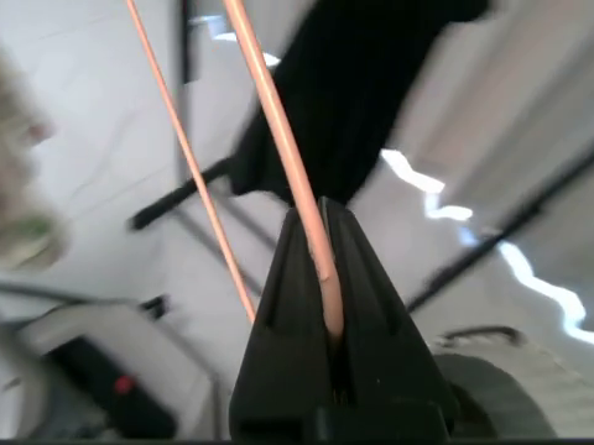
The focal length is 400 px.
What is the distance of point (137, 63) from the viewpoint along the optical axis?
1.49 meters

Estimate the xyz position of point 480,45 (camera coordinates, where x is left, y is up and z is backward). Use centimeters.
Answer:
(-47.9, 46.4, -105.3)

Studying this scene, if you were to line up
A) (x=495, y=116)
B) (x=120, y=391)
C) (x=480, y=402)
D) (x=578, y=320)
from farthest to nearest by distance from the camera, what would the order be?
1. (x=578, y=320)
2. (x=495, y=116)
3. (x=480, y=402)
4. (x=120, y=391)

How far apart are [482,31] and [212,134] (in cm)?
87.8

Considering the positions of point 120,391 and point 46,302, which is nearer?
point 120,391

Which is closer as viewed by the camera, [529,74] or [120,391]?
[120,391]

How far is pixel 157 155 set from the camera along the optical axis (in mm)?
1310

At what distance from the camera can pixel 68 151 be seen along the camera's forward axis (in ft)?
4.06

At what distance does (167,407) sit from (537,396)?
28.82 inches

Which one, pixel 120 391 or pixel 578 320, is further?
pixel 578 320

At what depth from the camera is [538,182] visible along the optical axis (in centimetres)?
114.6

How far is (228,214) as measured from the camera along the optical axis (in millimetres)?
1259

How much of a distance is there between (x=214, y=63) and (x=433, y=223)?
3.413 feet

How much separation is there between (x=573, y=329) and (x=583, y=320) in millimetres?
41

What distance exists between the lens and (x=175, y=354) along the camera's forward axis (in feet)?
2.59

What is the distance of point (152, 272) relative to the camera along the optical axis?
111.3 centimetres

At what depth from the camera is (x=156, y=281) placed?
1.10 metres

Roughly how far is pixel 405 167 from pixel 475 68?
0.42 meters

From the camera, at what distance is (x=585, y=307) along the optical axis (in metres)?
1.28

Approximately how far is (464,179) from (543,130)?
27.6 cm

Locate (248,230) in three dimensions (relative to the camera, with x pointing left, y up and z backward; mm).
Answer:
(153, -25, -1250)

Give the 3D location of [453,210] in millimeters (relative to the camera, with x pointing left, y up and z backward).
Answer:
(-534, 41, -1385)

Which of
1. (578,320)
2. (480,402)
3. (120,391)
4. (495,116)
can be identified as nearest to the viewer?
(120,391)
